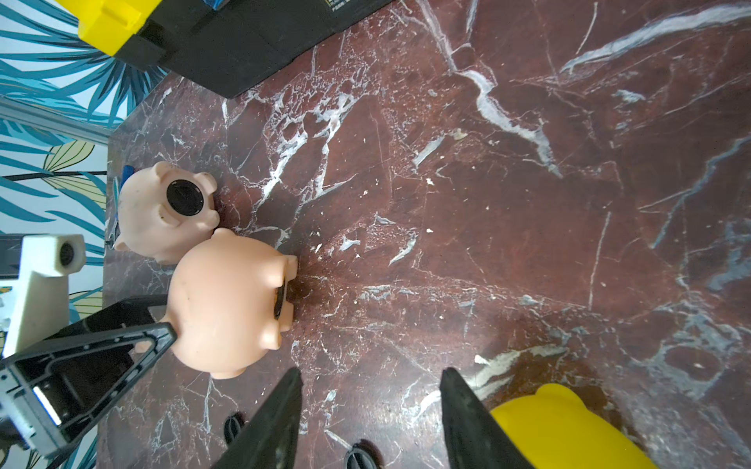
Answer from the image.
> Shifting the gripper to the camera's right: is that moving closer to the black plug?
no
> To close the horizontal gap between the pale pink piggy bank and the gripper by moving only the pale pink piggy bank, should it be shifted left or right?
right
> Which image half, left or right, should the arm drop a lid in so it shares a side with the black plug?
left
